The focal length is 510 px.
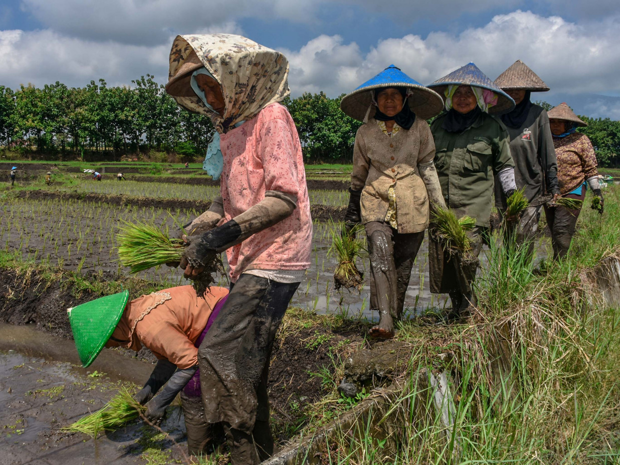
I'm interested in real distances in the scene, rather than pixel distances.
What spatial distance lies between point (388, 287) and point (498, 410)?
107 centimetres

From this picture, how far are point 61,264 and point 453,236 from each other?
4.38 meters

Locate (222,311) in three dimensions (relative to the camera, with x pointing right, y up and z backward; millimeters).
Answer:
(-356, -322, -2061)

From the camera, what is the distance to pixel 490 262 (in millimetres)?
3310

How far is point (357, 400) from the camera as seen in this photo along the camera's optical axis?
9.09ft

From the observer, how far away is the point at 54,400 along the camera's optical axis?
10.9ft

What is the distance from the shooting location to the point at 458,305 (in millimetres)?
3761

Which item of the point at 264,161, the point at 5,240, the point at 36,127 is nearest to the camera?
the point at 264,161

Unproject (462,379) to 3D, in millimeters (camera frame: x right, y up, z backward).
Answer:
(741, -711, -2477)

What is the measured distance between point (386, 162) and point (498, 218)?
1.42m

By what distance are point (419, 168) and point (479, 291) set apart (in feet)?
2.97

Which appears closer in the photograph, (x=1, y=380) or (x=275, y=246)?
(x=275, y=246)

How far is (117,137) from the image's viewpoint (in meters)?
41.1

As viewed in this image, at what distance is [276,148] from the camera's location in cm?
201

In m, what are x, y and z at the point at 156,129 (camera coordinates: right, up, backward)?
(-12.84, 8.60, -42.36)

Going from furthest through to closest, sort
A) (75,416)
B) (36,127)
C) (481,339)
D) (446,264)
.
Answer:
(36,127)
(446,264)
(75,416)
(481,339)

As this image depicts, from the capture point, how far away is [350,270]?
3351 millimetres

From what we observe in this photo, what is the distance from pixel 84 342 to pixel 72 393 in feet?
3.72

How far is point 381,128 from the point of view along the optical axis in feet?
11.1

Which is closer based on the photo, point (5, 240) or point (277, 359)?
point (277, 359)

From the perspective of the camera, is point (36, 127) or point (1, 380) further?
point (36, 127)

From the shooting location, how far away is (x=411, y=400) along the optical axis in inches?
92.0

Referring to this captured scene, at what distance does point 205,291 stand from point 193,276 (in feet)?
0.63
